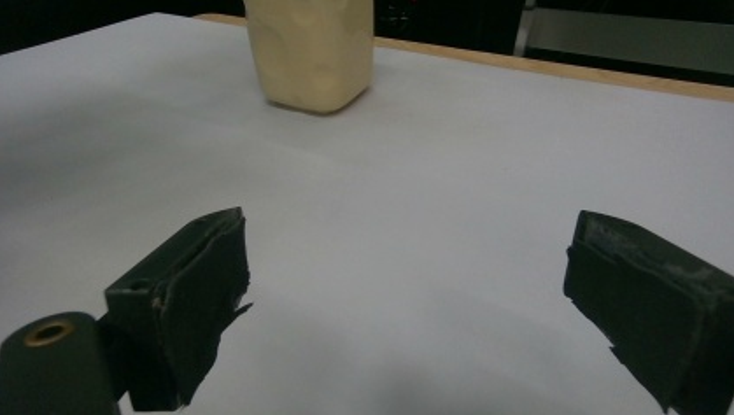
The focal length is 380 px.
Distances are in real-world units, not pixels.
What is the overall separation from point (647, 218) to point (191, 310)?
0.786 feet

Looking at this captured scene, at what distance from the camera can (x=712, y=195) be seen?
22.6 centimetres

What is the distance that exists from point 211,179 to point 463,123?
0.19 m

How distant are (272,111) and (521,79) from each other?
0.776ft

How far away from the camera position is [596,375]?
148 millimetres

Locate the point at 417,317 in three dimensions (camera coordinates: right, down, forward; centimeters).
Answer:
(2.3, 4.9, 16.9)

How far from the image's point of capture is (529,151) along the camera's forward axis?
269 millimetres

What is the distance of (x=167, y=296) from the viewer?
0.201 feet

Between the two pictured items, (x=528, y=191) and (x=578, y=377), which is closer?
(x=578, y=377)

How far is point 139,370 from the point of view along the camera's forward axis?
62 millimetres

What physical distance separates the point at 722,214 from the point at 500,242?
132 millimetres

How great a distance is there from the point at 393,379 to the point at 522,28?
165.6cm

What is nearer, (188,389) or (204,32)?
(188,389)

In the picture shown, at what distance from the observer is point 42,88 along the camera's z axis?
0.37 m

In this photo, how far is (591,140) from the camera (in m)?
0.28

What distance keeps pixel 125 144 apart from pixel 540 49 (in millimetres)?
1665

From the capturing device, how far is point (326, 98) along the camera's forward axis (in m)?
0.30

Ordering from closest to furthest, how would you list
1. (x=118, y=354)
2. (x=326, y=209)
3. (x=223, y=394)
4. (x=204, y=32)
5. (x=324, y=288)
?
(x=118, y=354) → (x=223, y=394) → (x=324, y=288) → (x=326, y=209) → (x=204, y=32)

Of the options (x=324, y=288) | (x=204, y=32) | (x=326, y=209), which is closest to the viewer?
(x=324, y=288)

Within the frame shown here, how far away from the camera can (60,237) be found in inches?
8.38

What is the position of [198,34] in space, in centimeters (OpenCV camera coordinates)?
(-22.2, -22.9, 50.1)

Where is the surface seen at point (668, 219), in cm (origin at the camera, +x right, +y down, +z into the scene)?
(16.9, 0.7, 21.2)

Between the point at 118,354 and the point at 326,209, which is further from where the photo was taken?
the point at 326,209
